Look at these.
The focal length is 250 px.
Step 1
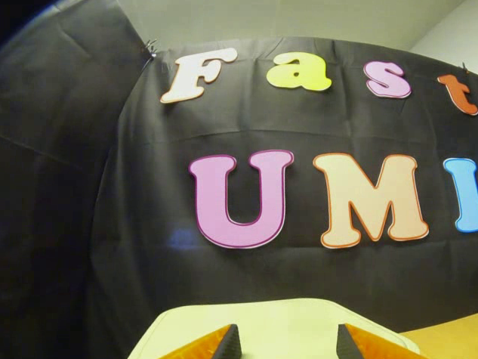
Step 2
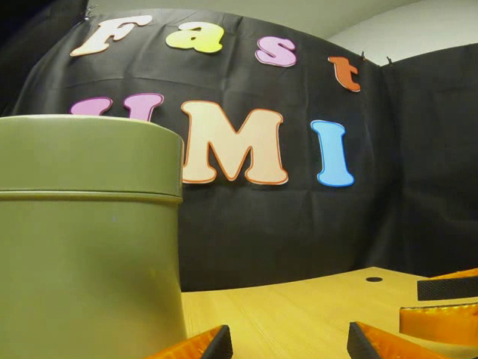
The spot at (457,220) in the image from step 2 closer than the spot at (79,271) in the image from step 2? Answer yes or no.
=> no
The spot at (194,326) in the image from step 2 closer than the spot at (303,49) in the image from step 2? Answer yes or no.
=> yes
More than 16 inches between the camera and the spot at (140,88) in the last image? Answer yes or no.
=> yes
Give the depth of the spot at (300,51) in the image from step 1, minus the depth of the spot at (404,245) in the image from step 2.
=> 4.6 inches
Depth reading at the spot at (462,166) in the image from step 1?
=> ~21.2 inches
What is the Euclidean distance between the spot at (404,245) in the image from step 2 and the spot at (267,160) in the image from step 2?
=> ~23.5 inches
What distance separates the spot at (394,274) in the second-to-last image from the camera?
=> ~19.9 inches
